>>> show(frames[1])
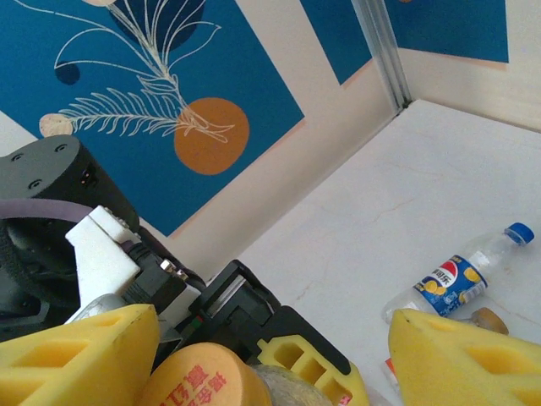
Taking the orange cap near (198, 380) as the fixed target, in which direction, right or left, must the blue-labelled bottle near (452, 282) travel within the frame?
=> left
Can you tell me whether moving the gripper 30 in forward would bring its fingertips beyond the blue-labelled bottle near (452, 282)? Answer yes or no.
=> yes
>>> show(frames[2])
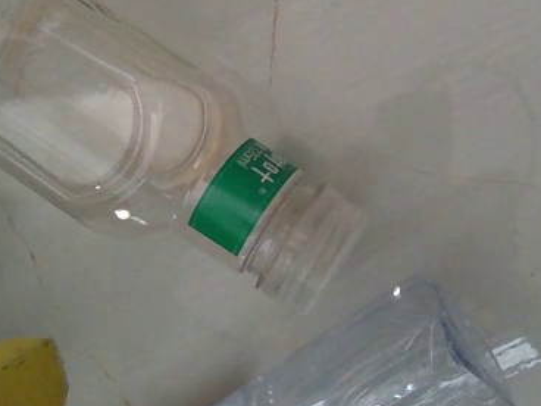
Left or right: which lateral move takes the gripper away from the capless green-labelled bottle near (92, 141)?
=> right
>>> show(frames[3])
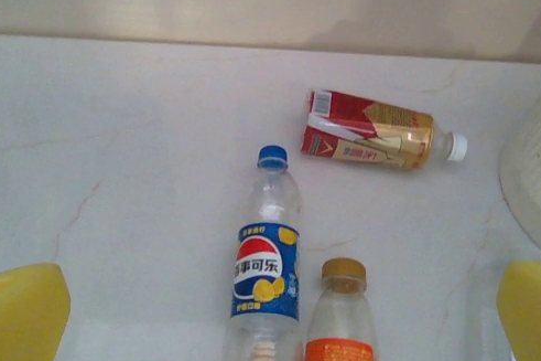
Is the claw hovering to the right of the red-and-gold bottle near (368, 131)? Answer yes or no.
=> no
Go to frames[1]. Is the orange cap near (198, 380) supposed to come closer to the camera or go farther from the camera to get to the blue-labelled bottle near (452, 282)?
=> farther
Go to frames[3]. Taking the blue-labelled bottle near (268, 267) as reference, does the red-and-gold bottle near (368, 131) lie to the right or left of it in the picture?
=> right
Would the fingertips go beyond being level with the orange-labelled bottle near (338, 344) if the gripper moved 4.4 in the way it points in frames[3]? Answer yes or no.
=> no
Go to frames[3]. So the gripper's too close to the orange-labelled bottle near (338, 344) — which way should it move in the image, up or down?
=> up
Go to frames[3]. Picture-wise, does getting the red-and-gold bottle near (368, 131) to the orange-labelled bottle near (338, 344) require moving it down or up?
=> down
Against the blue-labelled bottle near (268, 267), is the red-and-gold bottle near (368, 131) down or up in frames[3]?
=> up
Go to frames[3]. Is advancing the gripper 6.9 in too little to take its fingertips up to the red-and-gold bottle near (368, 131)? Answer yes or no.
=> yes
